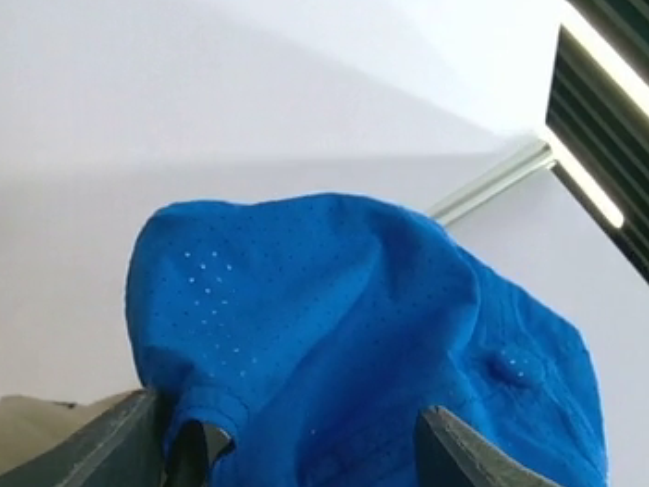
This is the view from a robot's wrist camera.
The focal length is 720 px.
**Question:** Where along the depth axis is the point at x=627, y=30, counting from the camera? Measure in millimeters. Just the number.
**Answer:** 2817

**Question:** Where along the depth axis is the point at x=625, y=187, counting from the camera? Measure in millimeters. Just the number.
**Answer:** 3539

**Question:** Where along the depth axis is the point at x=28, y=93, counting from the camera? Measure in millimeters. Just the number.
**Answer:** 476

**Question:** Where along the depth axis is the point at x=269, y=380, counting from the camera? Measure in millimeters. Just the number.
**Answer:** 162

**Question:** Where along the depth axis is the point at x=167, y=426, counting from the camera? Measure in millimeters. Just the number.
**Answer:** 136

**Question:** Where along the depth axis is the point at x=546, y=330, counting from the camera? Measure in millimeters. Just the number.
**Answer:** 216

